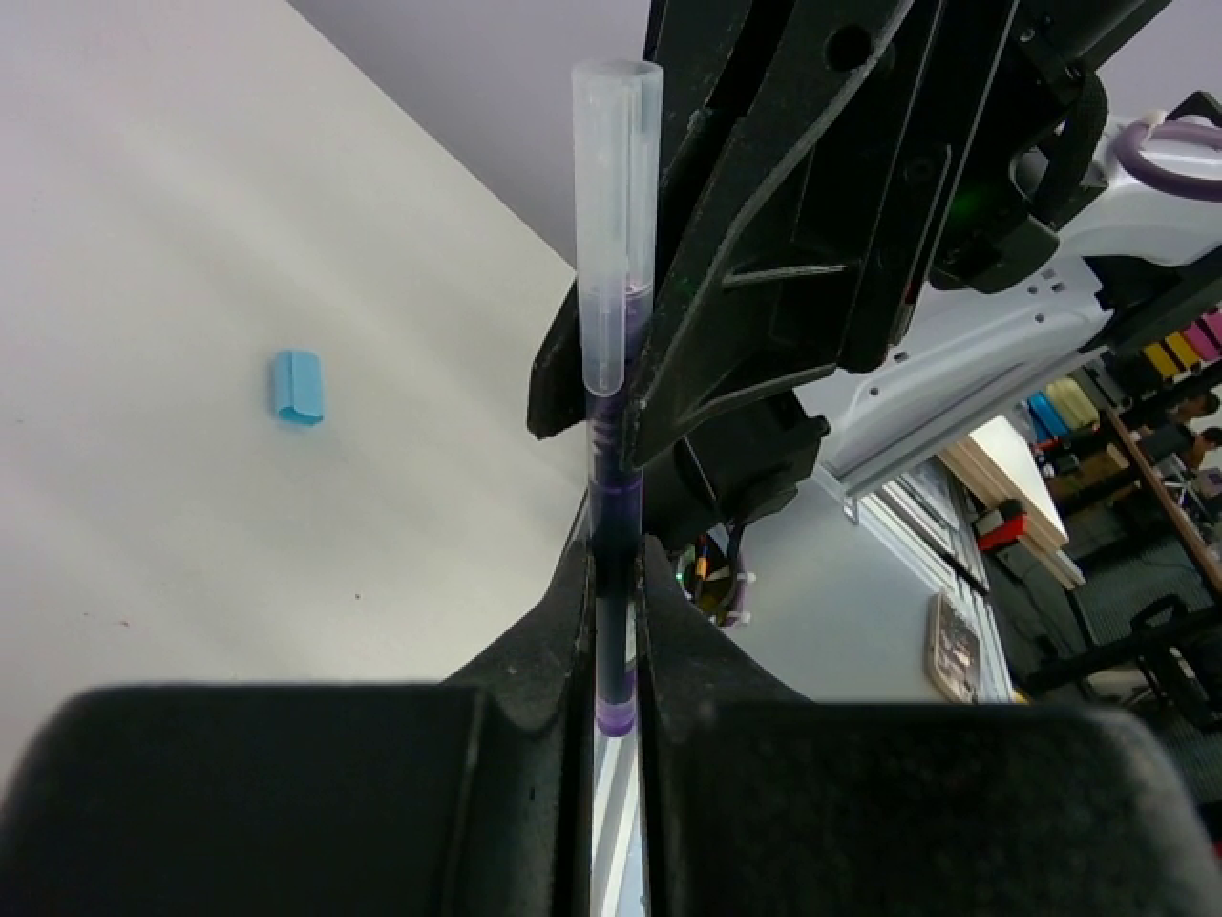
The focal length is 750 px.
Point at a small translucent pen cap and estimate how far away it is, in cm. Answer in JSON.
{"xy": [617, 94], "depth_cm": 9.4}
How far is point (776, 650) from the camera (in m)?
0.571
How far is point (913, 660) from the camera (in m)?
0.723
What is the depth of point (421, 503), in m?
0.414
